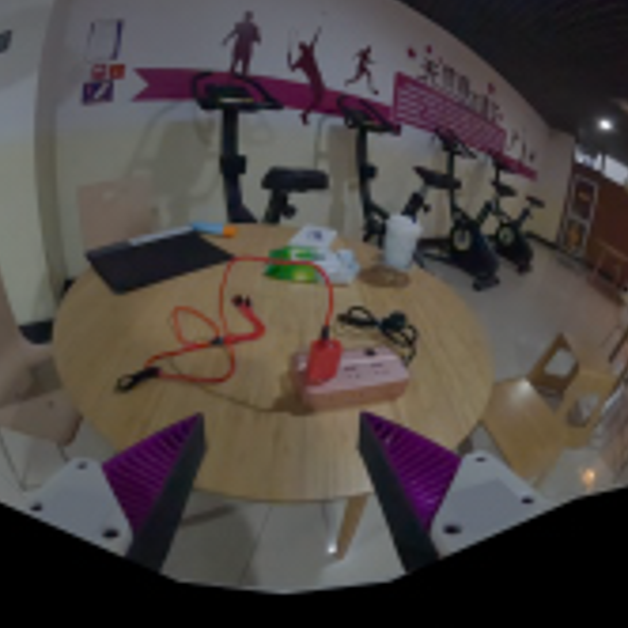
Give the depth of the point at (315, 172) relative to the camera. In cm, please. 130.4 centimeters
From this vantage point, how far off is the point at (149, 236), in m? 0.796 meters
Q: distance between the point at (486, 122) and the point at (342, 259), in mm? 4237 millimeters
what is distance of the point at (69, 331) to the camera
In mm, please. 441 millimeters
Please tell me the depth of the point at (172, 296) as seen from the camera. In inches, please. 23.2 inches
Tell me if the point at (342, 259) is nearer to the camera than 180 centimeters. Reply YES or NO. YES
